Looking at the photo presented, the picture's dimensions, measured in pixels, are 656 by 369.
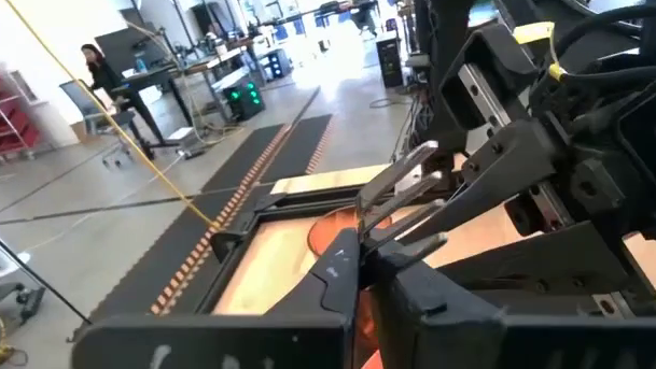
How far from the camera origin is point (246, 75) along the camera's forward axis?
509.6cm

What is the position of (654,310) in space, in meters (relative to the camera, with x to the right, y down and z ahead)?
(0.135, 0.052, 0.142)

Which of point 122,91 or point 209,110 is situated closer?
point 122,91

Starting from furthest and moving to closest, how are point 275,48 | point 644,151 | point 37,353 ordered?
point 275,48 > point 37,353 > point 644,151

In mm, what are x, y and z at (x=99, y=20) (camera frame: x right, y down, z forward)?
(-3177, -2279, 4844)

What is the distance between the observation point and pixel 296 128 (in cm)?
391.2

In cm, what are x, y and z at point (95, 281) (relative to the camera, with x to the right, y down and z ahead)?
(-155.4, 64.8, 230.3)

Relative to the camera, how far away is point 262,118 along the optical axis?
4.607 metres

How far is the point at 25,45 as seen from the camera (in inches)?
202.28

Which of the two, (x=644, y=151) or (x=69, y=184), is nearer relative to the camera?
(x=644, y=151)

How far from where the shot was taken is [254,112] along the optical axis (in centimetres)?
489.9

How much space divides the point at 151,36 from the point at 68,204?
2.075m

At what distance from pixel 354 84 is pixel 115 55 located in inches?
114.37

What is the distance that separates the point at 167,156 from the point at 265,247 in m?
4.105

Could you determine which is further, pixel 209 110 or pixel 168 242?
pixel 209 110

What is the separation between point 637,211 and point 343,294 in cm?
14.3

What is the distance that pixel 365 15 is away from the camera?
17.480ft

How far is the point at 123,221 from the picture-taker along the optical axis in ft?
9.886

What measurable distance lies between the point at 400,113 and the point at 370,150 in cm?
77.6

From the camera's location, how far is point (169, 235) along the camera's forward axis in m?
2.578

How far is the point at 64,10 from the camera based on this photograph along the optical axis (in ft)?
15.448

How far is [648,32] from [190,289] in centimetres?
213.0

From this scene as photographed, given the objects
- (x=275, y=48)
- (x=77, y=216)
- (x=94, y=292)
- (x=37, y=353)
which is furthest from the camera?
(x=275, y=48)
